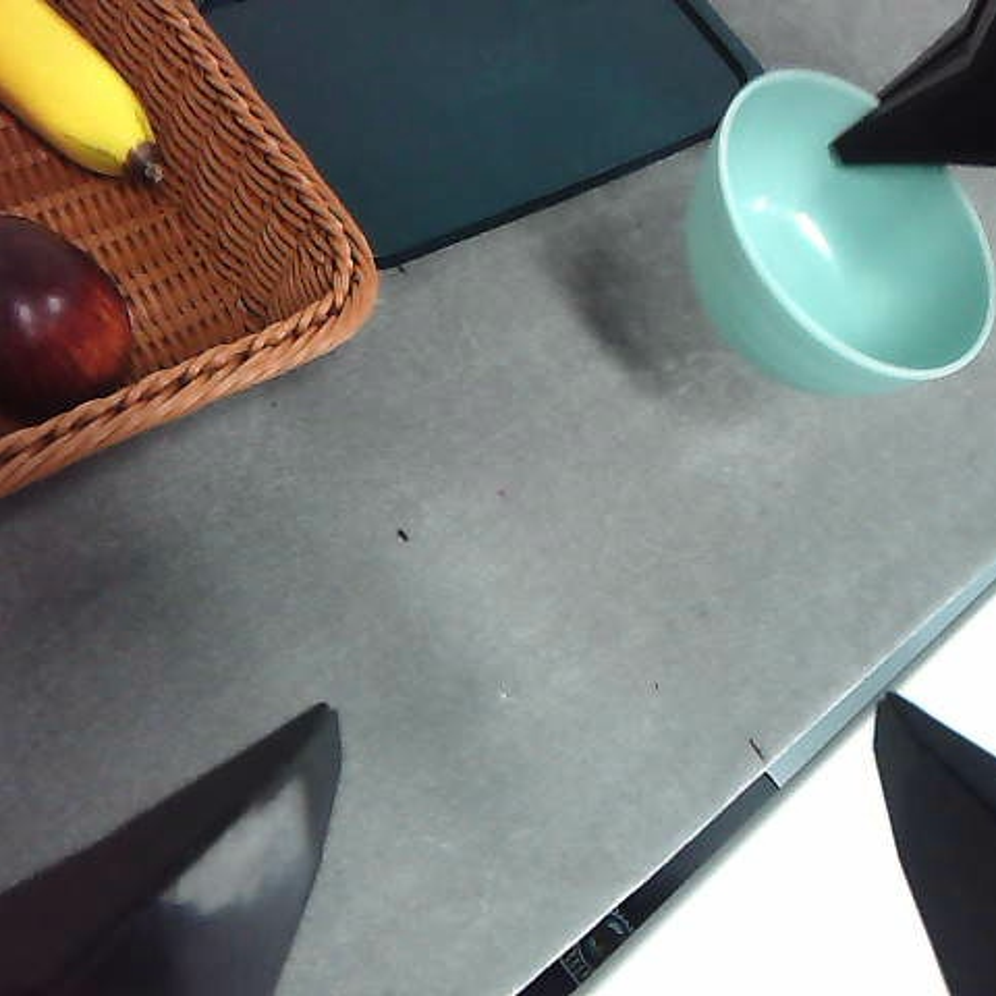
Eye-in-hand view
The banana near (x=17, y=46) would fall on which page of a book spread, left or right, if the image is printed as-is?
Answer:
left
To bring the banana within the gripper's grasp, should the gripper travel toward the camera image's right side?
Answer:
no
